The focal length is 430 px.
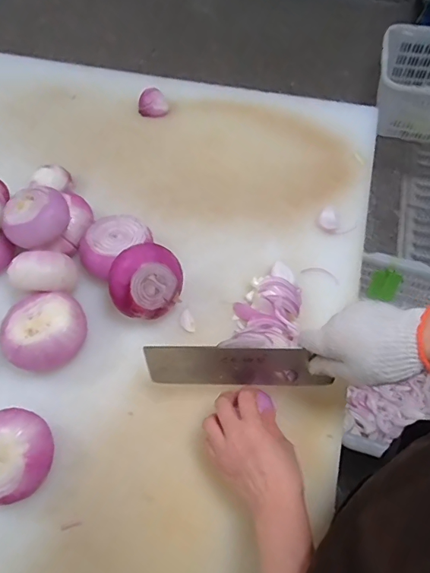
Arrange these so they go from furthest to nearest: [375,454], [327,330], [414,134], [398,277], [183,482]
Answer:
1. [414,134]
2. [398,277]
3. [375,454]
4. [183,482]
5. [327,330]

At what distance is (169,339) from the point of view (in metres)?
0.547

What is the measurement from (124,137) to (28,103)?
0.605ft

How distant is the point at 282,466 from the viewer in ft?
1.335

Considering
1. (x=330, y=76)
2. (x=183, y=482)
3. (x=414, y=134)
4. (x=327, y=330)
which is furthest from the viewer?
(x=330, y=76)

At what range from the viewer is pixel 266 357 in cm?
44.4

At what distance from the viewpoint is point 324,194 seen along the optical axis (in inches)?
25.66

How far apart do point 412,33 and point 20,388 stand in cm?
188.6

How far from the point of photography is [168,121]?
74.8cm

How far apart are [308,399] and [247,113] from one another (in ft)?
1.625

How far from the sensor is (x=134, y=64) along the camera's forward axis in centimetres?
222.7

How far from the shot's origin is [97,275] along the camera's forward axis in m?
0.584

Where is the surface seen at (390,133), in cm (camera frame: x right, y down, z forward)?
(70.6, -61.7, 173.4)

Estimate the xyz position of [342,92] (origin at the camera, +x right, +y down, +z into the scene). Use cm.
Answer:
(60.3, -92.0, 203.9)

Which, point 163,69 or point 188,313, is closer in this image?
point 188,313

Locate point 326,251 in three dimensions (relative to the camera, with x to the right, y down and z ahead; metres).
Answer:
(0.158, -0.050, 0.611)

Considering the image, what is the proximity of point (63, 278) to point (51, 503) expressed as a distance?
0.856 feet

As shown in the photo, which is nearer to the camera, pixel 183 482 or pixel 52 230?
pixel 183 482

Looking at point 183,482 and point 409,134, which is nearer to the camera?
point 183,482

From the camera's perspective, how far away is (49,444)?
18.48 inches

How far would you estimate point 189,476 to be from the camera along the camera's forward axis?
48.1 centimetres

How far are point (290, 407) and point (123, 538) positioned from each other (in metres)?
0.227

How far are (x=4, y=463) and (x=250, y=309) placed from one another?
0.326 m
